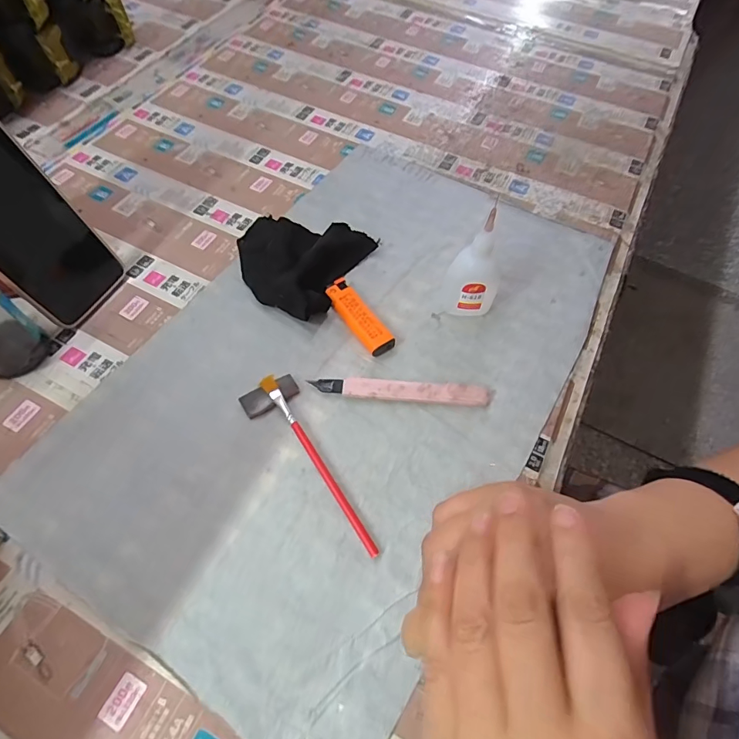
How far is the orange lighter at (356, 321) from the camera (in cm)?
37.4
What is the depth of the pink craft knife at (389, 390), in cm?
34.0
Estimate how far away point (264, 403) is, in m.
0.333
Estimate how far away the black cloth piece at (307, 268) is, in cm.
39.9
